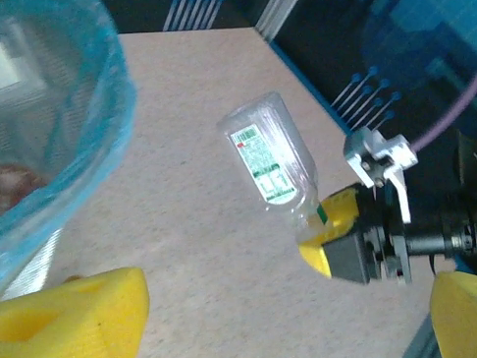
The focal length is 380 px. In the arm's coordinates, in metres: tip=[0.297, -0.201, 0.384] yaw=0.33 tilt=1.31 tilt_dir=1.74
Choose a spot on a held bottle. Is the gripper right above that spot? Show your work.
Held bottle: at (269, 159)
Going straight down, the gripper lands: below the image
Error right in the image ≈ 0.066 m
Error up in the image ≈ 0.202 m
Image right, in the arm's axes = (cos(yaw), sin(yaw)) = (cos(0.33), sin(0.33)) = (0.946, 0.324)
Image up, in the arm's axes = (-sin(yaw), cos(yaw)) = (-0.324, 0.946)
Move = error right × image right + error up × image up = 0.066 × (0.946, 0.324) + 0.202 × (-0.324, 0.946) = (-0.003, 0.212) m
Target = tip + move = (0.297, -0.201) + (-0.003, 0.212) = (0.294, 0.011) m
Distance to move = √((-0.003)² + 0.212²) = 0.212 m
Lined up (within 0.02 m)? 0.212 ≥ 0.02, so no
